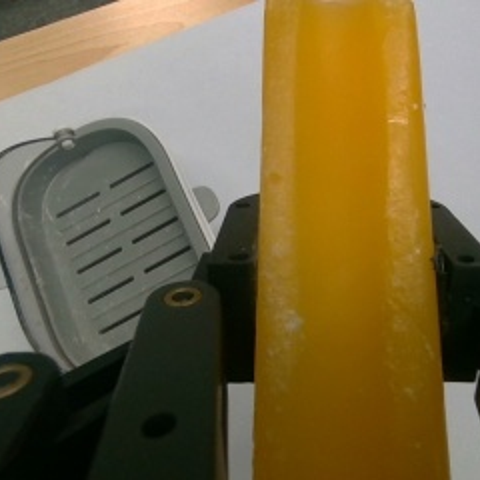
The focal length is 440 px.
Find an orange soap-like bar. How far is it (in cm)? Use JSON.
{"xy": [349, 425], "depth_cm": 7.1}
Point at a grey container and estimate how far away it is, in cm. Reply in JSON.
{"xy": [101, 231], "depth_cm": 21.5}
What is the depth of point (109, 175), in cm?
22.1
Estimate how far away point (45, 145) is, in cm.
21.0
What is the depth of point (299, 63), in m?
0.087
